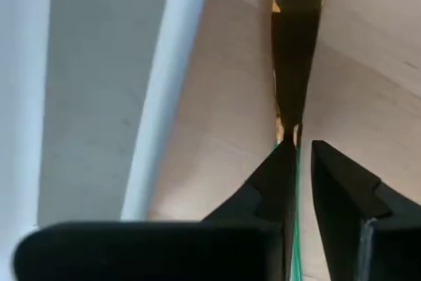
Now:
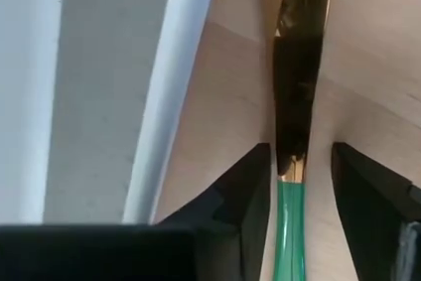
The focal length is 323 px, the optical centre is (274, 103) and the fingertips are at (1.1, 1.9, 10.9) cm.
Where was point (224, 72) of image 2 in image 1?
[226, 36]
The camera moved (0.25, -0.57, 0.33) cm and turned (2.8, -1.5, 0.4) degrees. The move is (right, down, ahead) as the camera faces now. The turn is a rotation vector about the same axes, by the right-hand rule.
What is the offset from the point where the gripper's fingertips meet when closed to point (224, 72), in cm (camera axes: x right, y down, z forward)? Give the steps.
Same point in image 1: (226, 36)
Lens distortion: small
Corrected for the turn = (226, 36) rotated by (-2.8, 1.5, -0.4) degrees = (235, 53)
Disparity in y = 53 − 72 = -19 px
Pixels from centre = 53 − 103 = -50 px
Depth = (focal length × move down − pixels from centre × move ahead) / disparity = (323 × (-0.57) − (-50) × 0.33) / (-19) = (-184.11 − (-16.5)) / (-19) = -167.61 / (-19) = 8.8 cm
Right of the camera = (x − centre x) × depth / focal length = (224 − 274) × 8.8 / 323 = -1.4 cm
Down from the camera = (y − centre y) × depth / focal length = (72 − 103) × 8.8 / 323 = -0.8 cm
From the fingertips = (right, down, depth) − fingertips = (-1.4, -0.8, 8.8) − (1.1, 1.9, 10.9) = (-2.5, -2.7, -2.1) cm
Would the fingertips close on that exact spot? no
